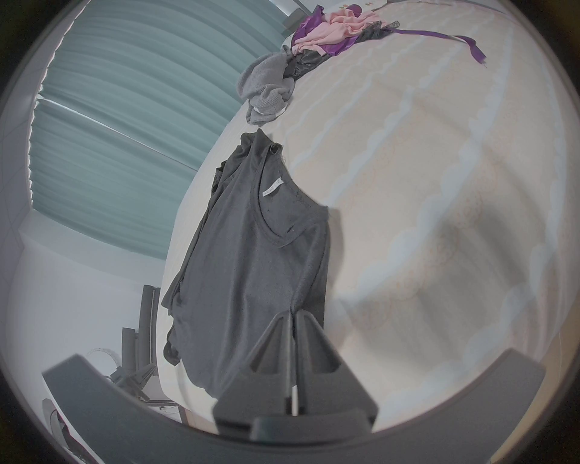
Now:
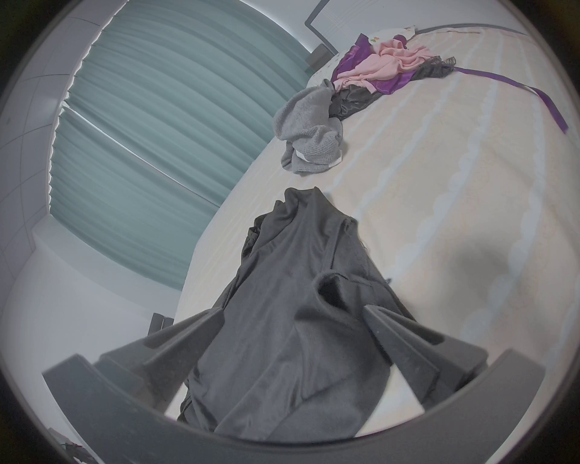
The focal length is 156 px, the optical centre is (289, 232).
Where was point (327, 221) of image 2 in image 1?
[264, 149]
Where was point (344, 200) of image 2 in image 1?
[279, 135]
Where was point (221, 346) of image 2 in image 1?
[197, 264]
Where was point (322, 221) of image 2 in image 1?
[259, 149]
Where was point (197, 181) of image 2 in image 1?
[174, 147]
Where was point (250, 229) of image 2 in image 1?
[217, 169]
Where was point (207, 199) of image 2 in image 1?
[184, 163]
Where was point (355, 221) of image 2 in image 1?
[280, 146]
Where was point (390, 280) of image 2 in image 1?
[291, 172]
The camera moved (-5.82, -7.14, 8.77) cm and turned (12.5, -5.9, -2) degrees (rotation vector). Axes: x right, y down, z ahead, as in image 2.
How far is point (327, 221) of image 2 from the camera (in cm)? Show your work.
Same point in image 1: (264, 149)
Lens distortion: too large to triangulate
Depth ≈ 18.1 cm
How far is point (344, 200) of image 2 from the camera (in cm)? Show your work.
Same point in image 1: (279, 135)
Lens distortion: too large to triangulate
Depth ≈ 19.7 cm
